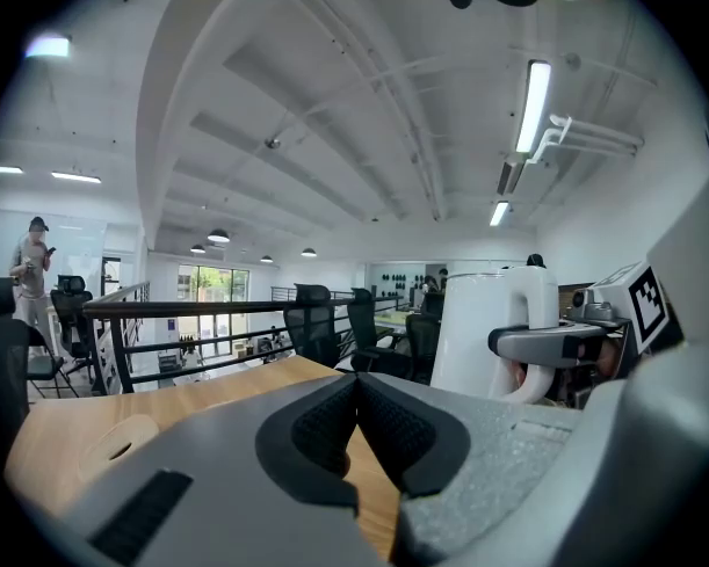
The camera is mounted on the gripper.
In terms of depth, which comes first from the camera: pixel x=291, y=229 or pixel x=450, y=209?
pixel x=450, y=209

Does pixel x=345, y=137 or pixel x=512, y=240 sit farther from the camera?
pixel x=512, y=240

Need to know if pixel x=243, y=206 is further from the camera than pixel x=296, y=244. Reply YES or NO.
NO

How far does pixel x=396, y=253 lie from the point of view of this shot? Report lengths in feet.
about 17.7 ft

